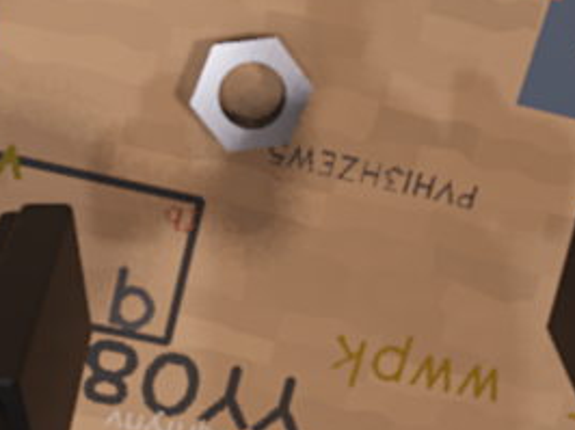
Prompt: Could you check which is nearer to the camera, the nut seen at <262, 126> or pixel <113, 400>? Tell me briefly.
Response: Pretty sure it's the nut seen at <262, 126>.

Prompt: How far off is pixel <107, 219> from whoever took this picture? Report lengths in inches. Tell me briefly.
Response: The camera is 8.2 inches from pixel <107, 219>.

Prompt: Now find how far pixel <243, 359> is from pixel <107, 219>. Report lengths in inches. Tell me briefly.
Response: The distance is about 2.2 inches.

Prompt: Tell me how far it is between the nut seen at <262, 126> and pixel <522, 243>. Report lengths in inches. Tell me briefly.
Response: Roughly 3.2 inches in a straight line.

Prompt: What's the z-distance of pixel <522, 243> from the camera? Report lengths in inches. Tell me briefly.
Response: It's about 8.7 inches away.

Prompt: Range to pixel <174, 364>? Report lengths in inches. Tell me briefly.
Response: 8.8 inches or so.

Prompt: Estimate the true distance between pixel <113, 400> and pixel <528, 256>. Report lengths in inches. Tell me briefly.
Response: I get 4.8 inches.

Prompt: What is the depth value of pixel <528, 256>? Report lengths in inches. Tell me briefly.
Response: Roughly 8.7 inches.

